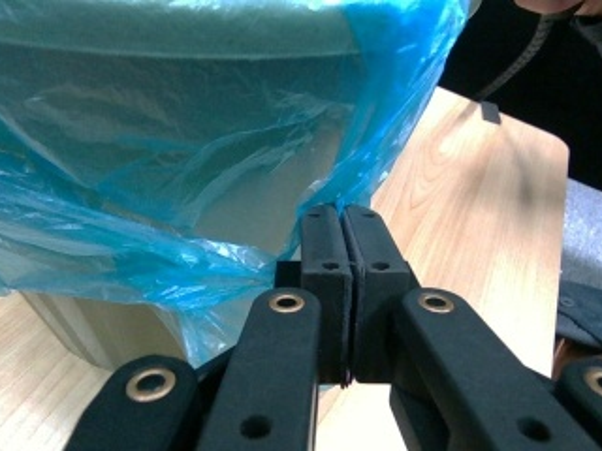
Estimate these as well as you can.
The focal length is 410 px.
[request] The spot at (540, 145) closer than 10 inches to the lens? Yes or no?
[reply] no
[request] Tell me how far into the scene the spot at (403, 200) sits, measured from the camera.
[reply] That's 13.8 inches.
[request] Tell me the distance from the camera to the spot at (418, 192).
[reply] Somewhere near 14.2 inches.
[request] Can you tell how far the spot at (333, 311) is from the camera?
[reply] 3.1 inches from the camera.
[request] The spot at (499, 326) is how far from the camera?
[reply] Its depth is about 10.9 inches.
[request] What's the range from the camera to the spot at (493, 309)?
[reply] Estimated at 11.3 inches.
